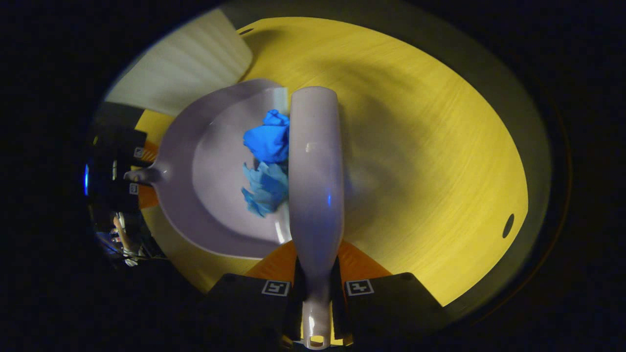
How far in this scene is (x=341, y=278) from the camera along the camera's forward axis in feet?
0.251

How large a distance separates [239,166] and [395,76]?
0.259 meters

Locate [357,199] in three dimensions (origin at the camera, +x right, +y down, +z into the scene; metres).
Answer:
(0.046, 0.023, 0.158)

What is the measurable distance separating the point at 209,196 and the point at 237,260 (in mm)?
115

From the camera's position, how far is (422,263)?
13.9 cm

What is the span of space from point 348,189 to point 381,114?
107 mm

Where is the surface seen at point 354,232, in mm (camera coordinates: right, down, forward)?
(44, 65, 157)

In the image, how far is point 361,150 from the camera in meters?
0.159

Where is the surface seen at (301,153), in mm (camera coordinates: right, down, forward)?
(-8, -19, 98)

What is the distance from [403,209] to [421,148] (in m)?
0.083

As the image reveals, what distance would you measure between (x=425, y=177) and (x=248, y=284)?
19.4cm

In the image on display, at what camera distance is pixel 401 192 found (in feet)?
0.492

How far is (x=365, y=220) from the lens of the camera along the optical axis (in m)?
0.156

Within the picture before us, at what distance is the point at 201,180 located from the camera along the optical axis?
0.191 m

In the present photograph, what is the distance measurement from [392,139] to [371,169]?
4.8 centimetres

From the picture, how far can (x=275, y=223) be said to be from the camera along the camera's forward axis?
17.3cm

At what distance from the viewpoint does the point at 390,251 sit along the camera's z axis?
0.490 feet

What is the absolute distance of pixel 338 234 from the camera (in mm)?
95
